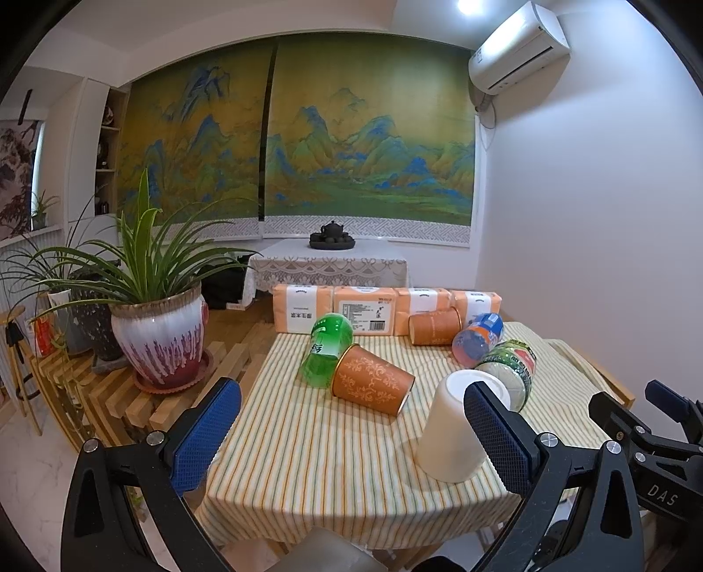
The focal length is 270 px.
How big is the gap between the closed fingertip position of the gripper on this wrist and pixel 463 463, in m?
0.17

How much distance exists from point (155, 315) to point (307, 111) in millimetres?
1800

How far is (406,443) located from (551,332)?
48.16 inches

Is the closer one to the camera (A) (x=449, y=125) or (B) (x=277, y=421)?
(B) (x=277, y=421)

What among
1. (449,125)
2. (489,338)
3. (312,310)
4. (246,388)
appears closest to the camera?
(246,388)

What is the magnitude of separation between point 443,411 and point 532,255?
1.41m

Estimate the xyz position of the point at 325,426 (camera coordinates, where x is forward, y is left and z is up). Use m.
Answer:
(0.289, 0.032, -0.147)

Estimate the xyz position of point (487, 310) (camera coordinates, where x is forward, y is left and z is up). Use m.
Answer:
(0.503, -0.271, -0.021)

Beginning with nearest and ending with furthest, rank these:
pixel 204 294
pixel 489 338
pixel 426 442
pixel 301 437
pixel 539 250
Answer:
pixel 426 442
pixel 301 437
pixel 489 338
pixel 539 250
pixel 204 294

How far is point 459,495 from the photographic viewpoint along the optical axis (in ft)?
0.64

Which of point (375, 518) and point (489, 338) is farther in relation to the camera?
point (489, 338)

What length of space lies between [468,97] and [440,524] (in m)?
2.28

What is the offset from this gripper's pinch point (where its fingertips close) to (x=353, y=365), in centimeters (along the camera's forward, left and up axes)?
(17.8, 0.0, -4.2)

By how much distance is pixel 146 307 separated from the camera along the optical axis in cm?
26.6

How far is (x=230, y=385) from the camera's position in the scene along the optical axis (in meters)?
0.10

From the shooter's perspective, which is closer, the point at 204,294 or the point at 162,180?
the point at 204,294

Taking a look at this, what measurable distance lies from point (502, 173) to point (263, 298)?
1.65 metres

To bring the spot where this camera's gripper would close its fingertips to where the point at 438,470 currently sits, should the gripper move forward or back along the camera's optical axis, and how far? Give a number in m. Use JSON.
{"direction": "forward", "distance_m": 0.082}

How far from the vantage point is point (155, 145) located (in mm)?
1482

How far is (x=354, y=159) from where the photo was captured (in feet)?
5.40

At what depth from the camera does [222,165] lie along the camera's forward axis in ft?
5.24

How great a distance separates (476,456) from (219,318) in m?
1.37

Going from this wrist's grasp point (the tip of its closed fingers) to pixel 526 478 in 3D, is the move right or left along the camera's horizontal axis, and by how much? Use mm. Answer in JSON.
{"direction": "right", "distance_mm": 50}

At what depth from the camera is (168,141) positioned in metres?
1.49

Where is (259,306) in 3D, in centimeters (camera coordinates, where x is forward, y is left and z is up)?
(144.4, 52.2, -3.9)

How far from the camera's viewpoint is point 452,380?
22.5 centimetres

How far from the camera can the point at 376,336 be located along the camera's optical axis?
513 mm
